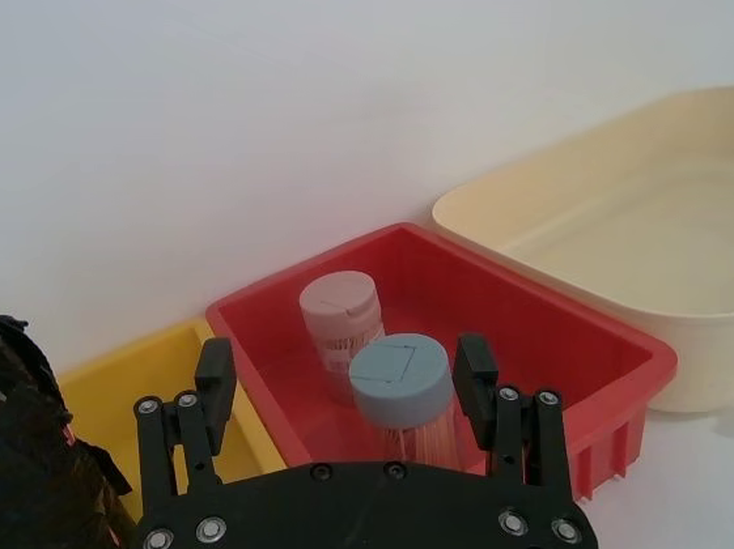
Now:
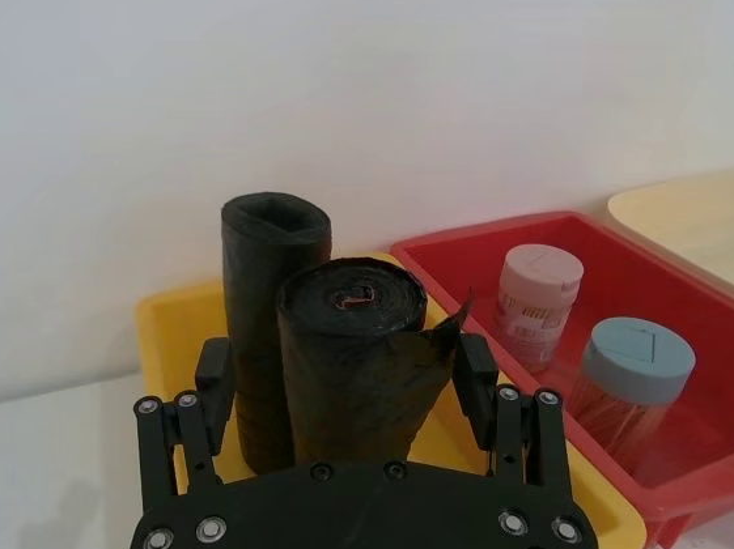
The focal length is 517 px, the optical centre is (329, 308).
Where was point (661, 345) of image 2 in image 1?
[417, 360]
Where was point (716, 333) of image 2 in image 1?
[527, 320]
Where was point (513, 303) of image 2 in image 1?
[317, 341]
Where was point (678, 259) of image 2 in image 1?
[485, 250]
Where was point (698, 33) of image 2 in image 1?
[462, 24]
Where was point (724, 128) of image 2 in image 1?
[542, 101]
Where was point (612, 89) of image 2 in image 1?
[391, 98]
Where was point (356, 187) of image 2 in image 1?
[137, 265]
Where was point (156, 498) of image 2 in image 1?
on the gripper
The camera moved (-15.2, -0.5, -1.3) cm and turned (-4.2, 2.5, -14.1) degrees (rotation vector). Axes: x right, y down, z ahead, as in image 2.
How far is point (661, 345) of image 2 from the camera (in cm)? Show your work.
Match in image 1: (417, 360)
Lens distortion: small
Corrected for the turn = (417, 360) rotated by (4.2, -2.5, 14.1) degrees = (383, 339)
Parallax in x = 383 - 661 = -278 px
Pixels from centre = 383 - 329 = 54 px
Depth = (focal length * move right - pixels from centre * move ahead) / parallax = (517 * (-15.2) - 54 * (-1.3)) / (-278) = (-7858.4 - (-70.2)) / (-278) = -7788.2 / (-278) = 28.0 cm
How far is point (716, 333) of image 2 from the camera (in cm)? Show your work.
Match in image 1: (527, 320)
Lens distortion: small
Corrected for the turn = (527, 320) rotated by (4.2, -2.5, 14.1) degrees = (497, 327)
Parallax in x = 497 - 716 = -219 px
Pixels from centre = 497 - 329 = 168 px
Depth = (focal length * move right - pixels from centre * move ahead) / parallax = (517 * (-15.2) - 168 * (-1.3)) / (-219) = (-7858.4 - (-218.4)) / (-219) = -7640 / (-219) = 34.9 cm
